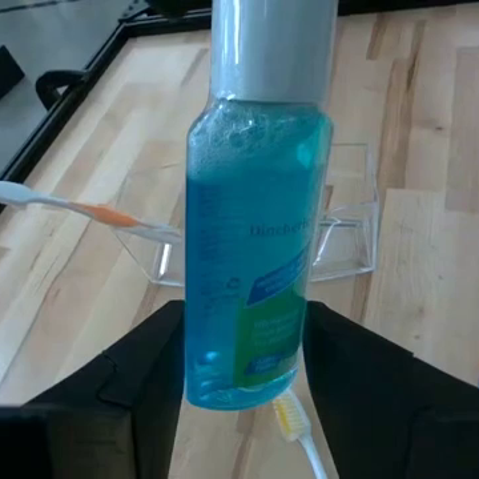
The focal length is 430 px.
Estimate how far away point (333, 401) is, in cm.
8.6
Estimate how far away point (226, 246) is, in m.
0.084
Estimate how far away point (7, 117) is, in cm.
247.5
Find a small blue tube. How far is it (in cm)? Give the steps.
Position in the image: (250, 228)
Endpoints: (186, 201), (320, 207)
Span in pixels = √((320 - 186)² + (207 - 201)²) = 134 px
Actual span ≈ 2.7 cm
Distance = focal length × actual span / span in pixels = 430 × 2.7 / 134 = 8.7 cm
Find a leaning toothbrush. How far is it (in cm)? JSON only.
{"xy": [48, 200], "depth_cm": 27.8}
